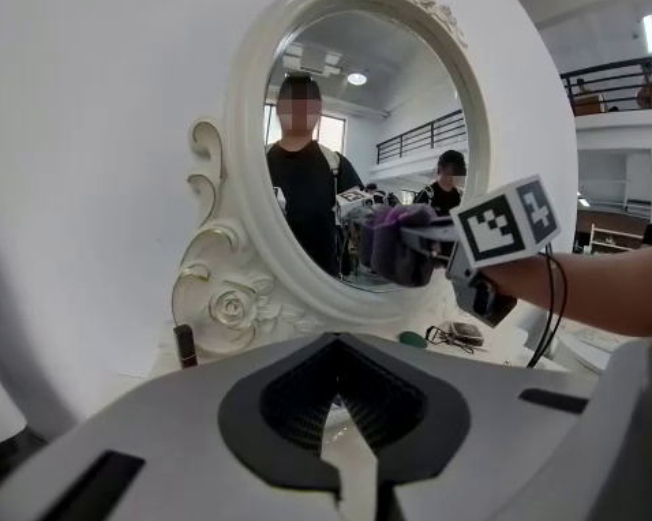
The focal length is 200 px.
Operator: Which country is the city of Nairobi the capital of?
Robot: Nairobi is the capital of Kenya.
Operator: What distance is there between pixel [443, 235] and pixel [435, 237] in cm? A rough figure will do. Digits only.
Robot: 1
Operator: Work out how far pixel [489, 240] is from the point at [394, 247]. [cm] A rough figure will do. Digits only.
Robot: 15
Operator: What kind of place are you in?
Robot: You are in an indoor space with white walls and a railed upper level.
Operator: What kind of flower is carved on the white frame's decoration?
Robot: Rose
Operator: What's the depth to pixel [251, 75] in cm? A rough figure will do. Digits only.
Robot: 18
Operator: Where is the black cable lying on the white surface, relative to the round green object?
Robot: To the right of it
